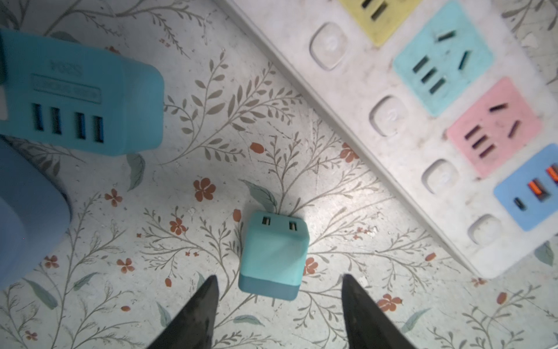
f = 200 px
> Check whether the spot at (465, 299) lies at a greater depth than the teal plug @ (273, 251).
yes
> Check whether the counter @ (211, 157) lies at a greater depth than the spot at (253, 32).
yes
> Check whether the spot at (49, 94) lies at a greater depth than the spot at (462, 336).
no
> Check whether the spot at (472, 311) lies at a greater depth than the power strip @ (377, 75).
yes
